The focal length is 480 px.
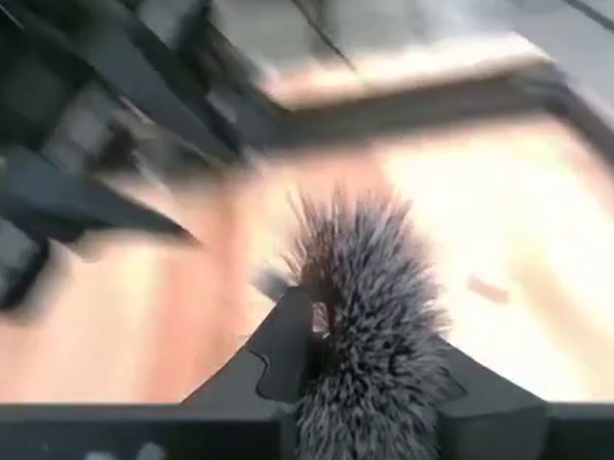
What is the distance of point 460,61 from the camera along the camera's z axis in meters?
0.56

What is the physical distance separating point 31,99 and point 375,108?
0.37m

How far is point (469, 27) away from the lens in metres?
2.48

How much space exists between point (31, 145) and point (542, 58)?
0.52 meters

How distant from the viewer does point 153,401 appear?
309mm

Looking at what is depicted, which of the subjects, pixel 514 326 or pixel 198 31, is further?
pixel 514 326

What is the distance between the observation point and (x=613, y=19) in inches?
93.33

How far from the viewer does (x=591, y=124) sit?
1.468 ft

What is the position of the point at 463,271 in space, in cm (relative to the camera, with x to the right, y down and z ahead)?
(11.5, 3.0, 35.9)

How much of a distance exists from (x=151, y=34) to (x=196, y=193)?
262mm

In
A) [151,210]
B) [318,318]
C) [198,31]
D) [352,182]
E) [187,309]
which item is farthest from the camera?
[352,182]

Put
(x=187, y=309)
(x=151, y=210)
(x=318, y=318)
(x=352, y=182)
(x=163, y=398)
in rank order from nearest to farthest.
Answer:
1. (x=318, y=318)
2. (x=151, y=210)
3. (x=163, y=398)
4. (x=187, y=309)
5. (x=352, y=182)

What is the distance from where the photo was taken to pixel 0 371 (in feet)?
1.09

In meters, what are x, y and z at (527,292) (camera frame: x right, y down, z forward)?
(0.153, 0.043, 0.341)

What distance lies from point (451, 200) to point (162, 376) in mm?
270

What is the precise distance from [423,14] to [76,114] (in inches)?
110.49

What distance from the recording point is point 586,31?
2.32 meters

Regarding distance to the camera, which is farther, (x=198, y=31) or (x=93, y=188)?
(x=198, y=31)

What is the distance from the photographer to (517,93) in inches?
19.24

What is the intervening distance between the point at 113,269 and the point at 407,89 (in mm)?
352

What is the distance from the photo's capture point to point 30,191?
0.577 ft

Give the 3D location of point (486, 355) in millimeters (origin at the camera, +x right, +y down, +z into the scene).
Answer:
(113, 80, 310)
